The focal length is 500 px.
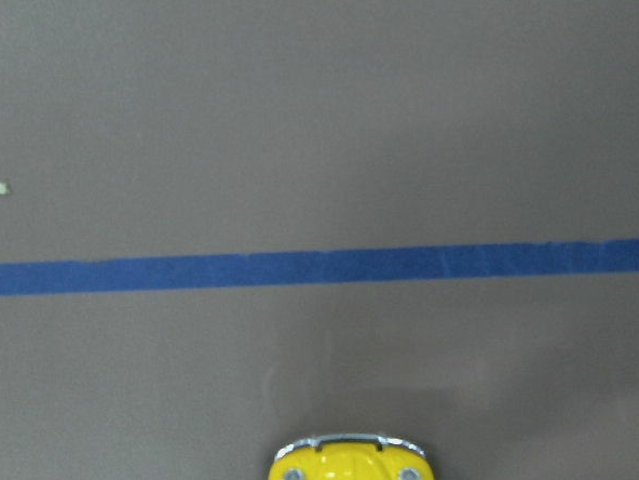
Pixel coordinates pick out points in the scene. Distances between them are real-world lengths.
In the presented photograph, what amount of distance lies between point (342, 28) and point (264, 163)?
0.047 meters

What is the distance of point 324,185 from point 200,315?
56 millimetres

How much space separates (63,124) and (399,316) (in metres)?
0.120

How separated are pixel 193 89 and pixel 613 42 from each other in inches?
5.10

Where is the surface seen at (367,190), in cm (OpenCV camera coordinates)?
(1.5, -1.5, 15.5)

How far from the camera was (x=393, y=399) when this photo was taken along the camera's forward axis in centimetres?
15.8

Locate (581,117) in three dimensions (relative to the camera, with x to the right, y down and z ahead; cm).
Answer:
(8.0, -3.8, 15.5)

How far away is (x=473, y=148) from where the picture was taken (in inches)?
6.11

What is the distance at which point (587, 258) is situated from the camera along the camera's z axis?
157 millimetres

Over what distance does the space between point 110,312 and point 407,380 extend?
9.6 cm

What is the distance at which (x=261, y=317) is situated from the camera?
15.7cm

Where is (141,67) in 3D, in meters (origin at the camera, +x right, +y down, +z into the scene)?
(-0.054, -0.053, 0.153)

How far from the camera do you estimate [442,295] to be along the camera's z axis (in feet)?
0.514

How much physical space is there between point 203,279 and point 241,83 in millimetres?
61

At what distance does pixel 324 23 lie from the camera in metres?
0.153

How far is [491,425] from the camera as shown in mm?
159

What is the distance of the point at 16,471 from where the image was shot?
158mm

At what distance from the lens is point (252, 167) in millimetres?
155
